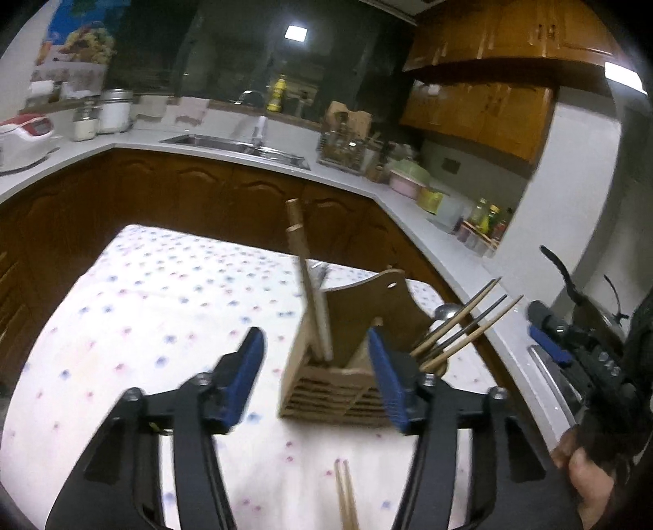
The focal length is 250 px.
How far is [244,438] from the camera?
21.7cm

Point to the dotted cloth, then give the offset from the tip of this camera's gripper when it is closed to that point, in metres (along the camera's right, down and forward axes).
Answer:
(163, 310), offset (-0.220, 0.028, 0.188)

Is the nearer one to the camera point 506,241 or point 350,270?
point 350,270

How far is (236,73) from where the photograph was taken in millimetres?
1331

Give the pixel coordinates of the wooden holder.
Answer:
[347, 367]

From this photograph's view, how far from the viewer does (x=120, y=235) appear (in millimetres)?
411

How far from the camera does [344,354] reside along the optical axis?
27.2 cm

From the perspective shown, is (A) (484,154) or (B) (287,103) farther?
(B) (287,103)

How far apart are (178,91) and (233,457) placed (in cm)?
207.3

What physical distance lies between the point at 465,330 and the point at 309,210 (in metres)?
1.11

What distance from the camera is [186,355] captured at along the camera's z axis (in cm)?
27.7

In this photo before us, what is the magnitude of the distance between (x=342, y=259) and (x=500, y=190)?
3.241 feet

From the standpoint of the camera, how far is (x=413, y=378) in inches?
3.08

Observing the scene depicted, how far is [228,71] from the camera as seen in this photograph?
1.31 meters

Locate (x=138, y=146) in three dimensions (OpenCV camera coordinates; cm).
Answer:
(-87.7, -60.2, 91.9)

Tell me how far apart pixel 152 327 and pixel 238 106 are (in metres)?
1.57

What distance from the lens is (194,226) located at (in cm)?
121.6

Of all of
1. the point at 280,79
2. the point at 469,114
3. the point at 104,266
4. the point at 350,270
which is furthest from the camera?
the point at 280,79

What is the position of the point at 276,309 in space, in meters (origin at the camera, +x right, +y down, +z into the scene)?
(-0.063, 0.068, 0.405)
